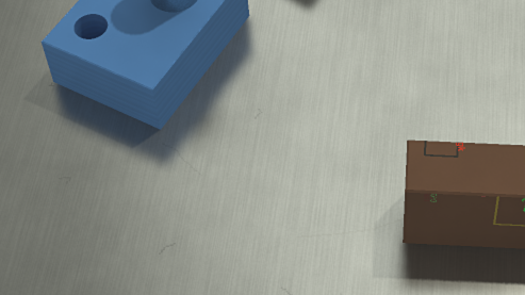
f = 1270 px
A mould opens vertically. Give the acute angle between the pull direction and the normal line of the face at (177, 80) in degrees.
90 deg
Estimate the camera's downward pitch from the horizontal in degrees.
54 deg
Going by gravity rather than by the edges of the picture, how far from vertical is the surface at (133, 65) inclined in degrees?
90 deg
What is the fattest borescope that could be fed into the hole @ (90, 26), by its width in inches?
0.6 in
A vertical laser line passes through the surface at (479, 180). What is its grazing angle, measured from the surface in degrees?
90 deg
